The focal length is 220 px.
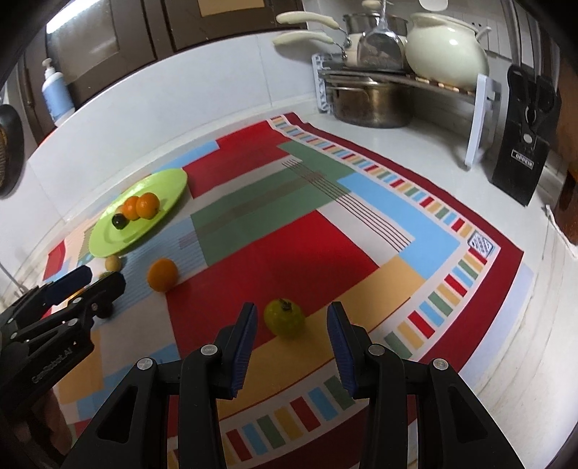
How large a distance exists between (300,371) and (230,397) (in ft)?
0.283

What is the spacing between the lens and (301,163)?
1.065 ft

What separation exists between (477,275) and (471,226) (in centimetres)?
7.1

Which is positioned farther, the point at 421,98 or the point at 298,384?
the point at 421,98

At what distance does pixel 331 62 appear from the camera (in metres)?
0.397

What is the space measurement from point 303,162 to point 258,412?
32.3 cm

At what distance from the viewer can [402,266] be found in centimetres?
18.1

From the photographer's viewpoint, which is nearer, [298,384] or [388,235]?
[298,384]

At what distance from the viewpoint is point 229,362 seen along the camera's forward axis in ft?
0.237

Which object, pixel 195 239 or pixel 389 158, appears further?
pixel 389 158

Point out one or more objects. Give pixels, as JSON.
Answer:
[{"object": "knife block", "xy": [523, 164]}]

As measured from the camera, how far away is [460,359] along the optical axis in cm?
11.5

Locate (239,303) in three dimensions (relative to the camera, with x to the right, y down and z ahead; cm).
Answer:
(-4.5, 4.8, 18.3)

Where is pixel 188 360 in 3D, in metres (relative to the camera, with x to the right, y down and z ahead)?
(-0.037, 0.041, 0.067)

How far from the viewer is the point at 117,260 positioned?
0.228 m

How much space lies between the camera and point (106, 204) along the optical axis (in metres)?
0.359

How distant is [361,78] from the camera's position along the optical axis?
1.068ft

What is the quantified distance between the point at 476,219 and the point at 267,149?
35.5 cm
